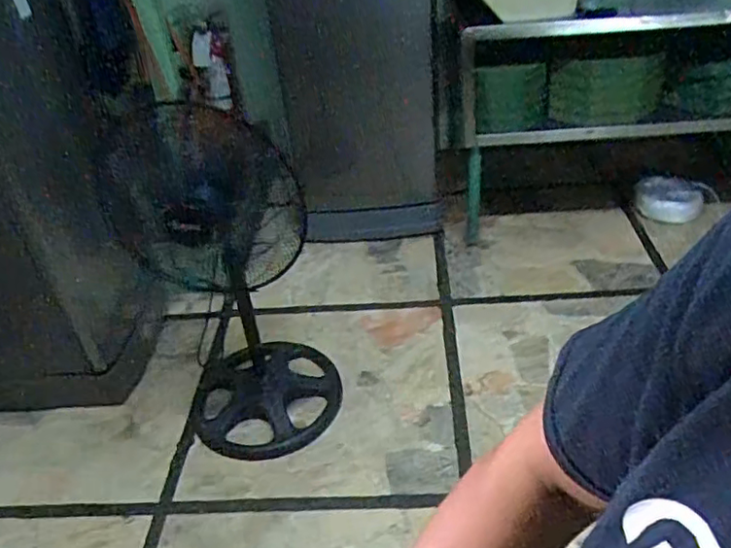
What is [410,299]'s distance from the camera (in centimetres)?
200.3

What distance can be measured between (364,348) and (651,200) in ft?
3.887

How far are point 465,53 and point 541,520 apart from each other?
1.679 metres

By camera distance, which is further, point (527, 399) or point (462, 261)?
point (462, 261)

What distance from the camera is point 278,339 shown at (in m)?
1.860

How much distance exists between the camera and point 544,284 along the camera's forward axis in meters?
1.976

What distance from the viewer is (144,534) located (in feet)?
4.623

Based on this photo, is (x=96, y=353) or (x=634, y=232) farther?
(x=634, y=232)

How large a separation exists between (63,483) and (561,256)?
1.621 metres

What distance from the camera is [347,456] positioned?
5.017 feet

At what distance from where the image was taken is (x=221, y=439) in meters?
1.592

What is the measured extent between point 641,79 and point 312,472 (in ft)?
4.818

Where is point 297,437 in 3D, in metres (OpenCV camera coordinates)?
(-0.176, 0.426, 1.600)

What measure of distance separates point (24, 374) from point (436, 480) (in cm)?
123.2

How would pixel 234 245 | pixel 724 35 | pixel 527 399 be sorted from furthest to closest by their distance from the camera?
pixel 724 35
pixel 527 399
pixel 234 245

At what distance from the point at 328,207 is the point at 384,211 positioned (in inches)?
7.83

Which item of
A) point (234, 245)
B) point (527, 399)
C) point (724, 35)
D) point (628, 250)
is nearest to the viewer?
point (234, 245)

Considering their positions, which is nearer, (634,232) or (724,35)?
(724,35)

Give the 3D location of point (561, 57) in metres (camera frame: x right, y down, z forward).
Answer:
(0.588, -0.649, 1.848)

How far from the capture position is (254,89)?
0.958 metres

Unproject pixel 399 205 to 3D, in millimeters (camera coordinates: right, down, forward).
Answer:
(117, -240, 2155)

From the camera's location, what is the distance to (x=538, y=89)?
1844mm

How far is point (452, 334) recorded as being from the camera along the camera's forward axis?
1.816 meters
